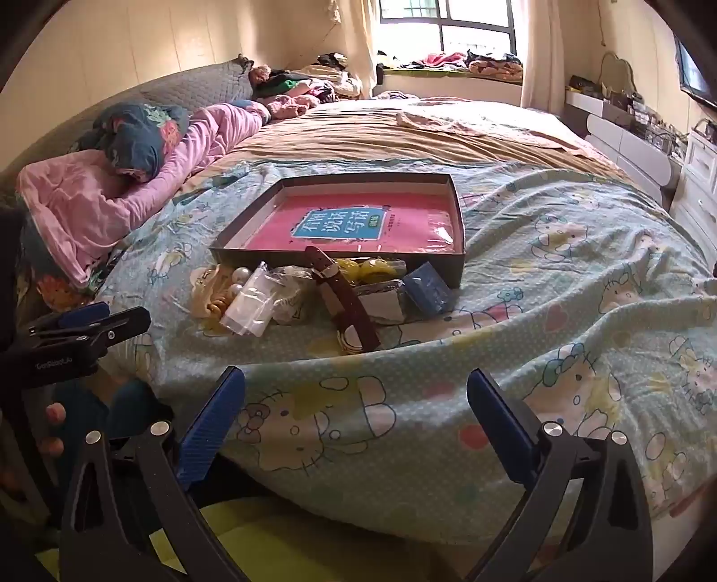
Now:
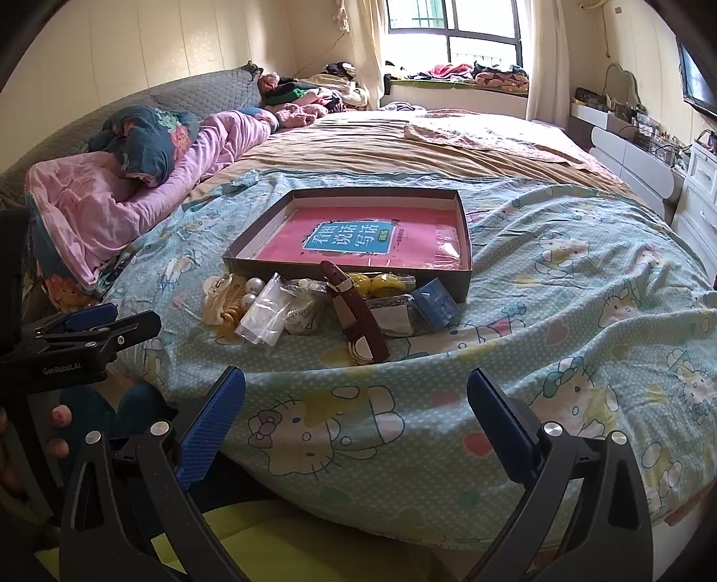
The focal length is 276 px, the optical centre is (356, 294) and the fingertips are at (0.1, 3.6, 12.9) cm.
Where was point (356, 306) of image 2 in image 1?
[343, 293]
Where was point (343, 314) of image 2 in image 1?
[331, 302]
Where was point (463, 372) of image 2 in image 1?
[457, 361]
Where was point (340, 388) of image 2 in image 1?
[328, 379]
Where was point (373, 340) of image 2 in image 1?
[361, 328]
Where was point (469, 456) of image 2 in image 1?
[465, 450]
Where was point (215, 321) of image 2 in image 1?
[203, 313]
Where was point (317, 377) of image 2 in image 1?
[304, 367]
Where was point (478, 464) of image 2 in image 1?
[475, 458]
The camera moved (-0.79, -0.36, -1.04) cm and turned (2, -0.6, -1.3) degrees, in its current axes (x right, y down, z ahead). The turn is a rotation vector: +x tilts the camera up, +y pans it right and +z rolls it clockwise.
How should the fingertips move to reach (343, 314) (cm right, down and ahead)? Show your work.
Match in image 1: (331, 302)
Lens distortion: small
Corrected for the turn = (331, 302) rotated by (-2, 0.6, 1.3) degrees = (334, 311)
Shift in x = 334 − 343 = -9 px, too small to triangulate
Depth ≈ 24.4 cm
Right of the camera = (x − centre x) × depth ÷ focal length = (343 − 356) × 24.4 ÷ 276 = -1.1 cm
Down from the camera = (y − centre y) × depth ÷ focal length = (314 − 294) × 24.4 ÷ 276 = 1.8 cm
Offset = (right, down, depth) − fingertips = (-1.1, 1.8, 24.4) − (0.1, 3.6, 12.9) = (-1.2, -1.8, 11.5) cm
If I closed now, would that point be between the fingertips? no
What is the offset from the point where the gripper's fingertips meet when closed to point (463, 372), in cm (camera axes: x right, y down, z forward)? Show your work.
Match in image 1: (457, 361)
Lens distortion: small
Corrected for the turn = (457, 361) rotated by (-2, 0.6, 1.3) degrees = (460, 374)
Shift in x = 460 − 463 = -3 px, too small to triangulate
Depth ≈ 20.3 cm
Right of the camera ≈ 8.6 cm
Down from the camera ≈ 6.3 cm
Offset = (right, down, depth) − fingertips = (8.6, 6.3, 20.3) − (0.1, 3.6, 12.9) = (8.5, 2.7, 7.4) cm
If I closed now, would that point be between the fingertips? no
